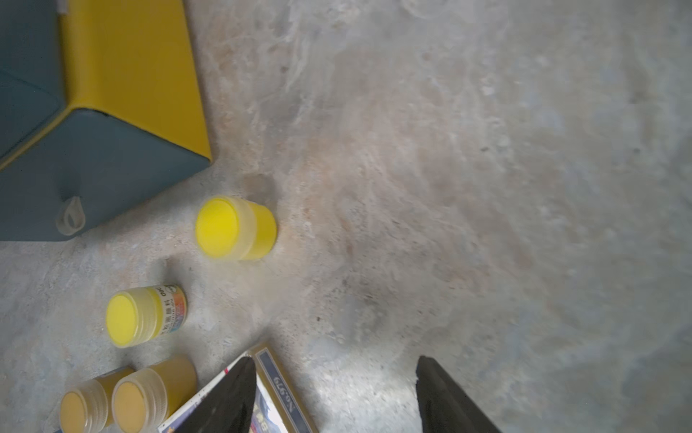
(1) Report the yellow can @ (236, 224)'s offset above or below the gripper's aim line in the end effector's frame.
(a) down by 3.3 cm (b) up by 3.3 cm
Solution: (b) up by 3.3 cm
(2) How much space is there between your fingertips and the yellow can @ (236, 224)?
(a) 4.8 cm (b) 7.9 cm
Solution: (b) 7.9 cm
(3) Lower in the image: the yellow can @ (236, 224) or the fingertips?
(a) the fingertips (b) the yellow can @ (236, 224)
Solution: (a) the fingertips
